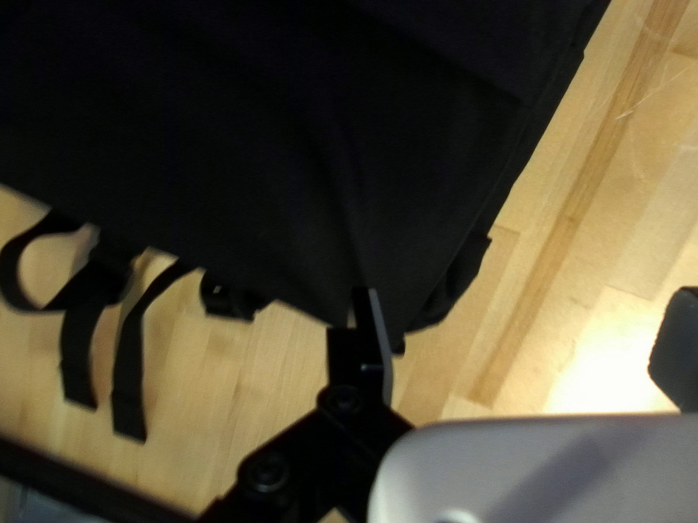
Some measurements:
Operator: At what distance from the camera does the backpack @ (231, 146) appear, in mm? Return JSON.
Robot: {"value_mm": 283}
Operator: What is the distance between the camera and point (546, 53), in mm? Return JSON.
Robot: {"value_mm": 270}
Operator: In this picture, how far from the camera is point (524, 412), in mm? Return JSON.
Robot: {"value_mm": 344}
Operator: Which of the two, point (572, 422) or point (208, 262), is further from the camera? Return JSON.
Robot: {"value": "point (208, 262)"}
Operator: Say whether point (691, 119) is located less than 650 mm from the camera that shot this. Return JSON.
Robot: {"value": true}
Operator: Need depth of point (542, 369) from the camera. (Unit: mm) Return JSON.
Robot: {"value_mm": 336}
Operator: Camera-to-point (611, 429) range, in mm? Return JSON.
Robot: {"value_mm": 81}
